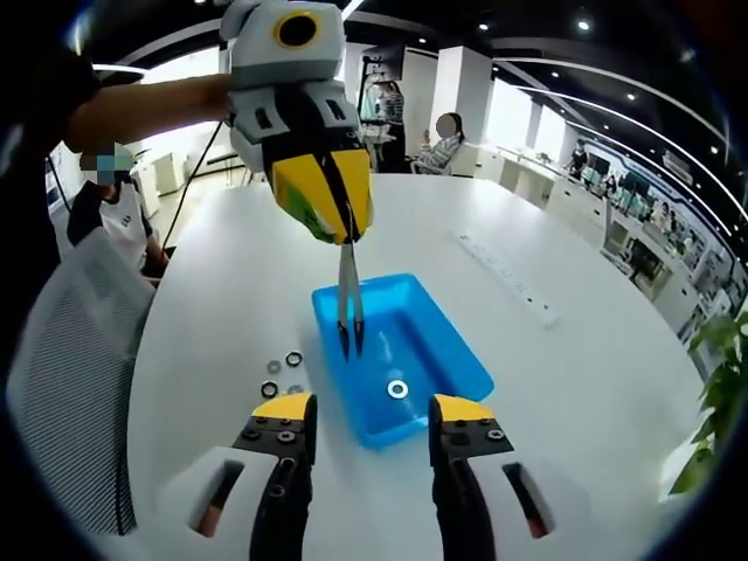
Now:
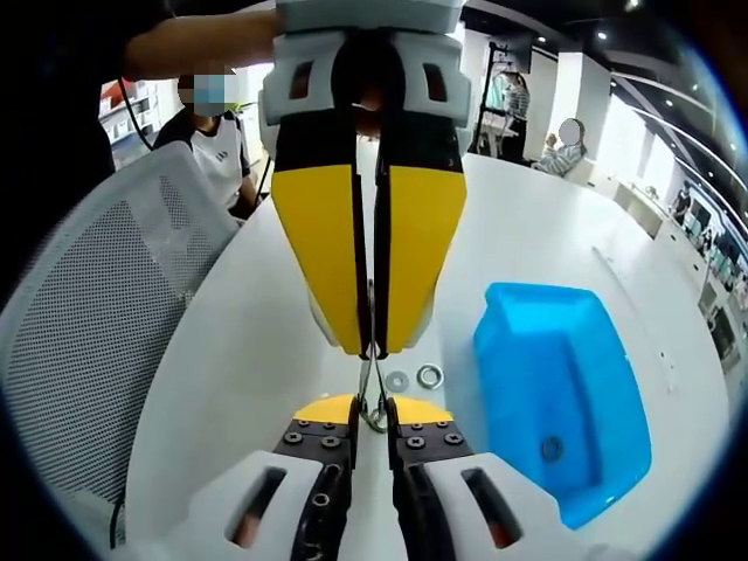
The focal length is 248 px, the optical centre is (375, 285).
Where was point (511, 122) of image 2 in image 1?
[388, 128]
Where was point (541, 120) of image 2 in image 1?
[422, 117]
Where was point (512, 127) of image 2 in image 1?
[390, 133]
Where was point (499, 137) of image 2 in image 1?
[378, 144]
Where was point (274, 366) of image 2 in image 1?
[199, 377]
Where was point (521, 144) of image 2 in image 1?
[402, 145]
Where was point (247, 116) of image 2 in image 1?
[142, 166]
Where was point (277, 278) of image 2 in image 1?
[189, 321]
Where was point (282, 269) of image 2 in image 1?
[191, 314]
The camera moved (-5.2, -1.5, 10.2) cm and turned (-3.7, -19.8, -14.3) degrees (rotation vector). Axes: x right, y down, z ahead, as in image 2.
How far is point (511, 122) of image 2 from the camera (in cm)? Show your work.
Same point in image 1: (388, 128)
Lens distortion: too large to triangulate
Depth: about 163.2 cm
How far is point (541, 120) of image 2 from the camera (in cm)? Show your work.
Same point in image 1: (422, 117)
Lens distortion: too large to triangulate
Depth: about 256.9 cm
